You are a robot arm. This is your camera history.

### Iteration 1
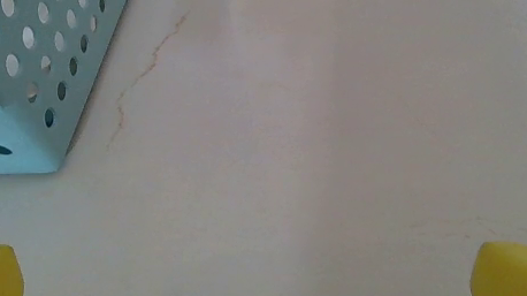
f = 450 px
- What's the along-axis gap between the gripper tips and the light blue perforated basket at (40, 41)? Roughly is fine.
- 10 centimetres

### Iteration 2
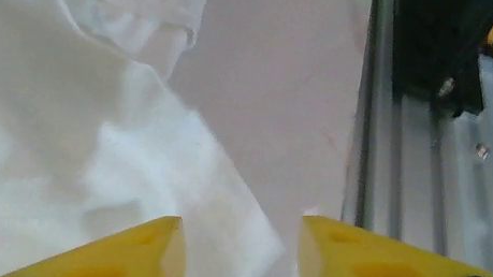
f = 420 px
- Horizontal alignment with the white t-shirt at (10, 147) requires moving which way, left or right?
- left

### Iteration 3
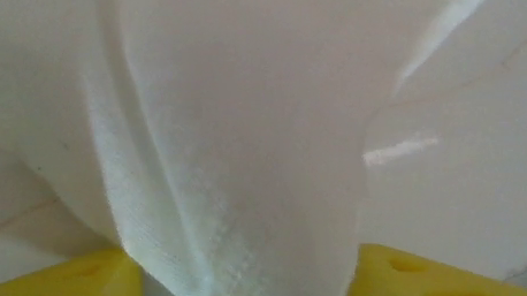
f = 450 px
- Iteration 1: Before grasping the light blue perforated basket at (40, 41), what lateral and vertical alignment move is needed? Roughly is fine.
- left by 8 centimetres, then up by 2 centimetres
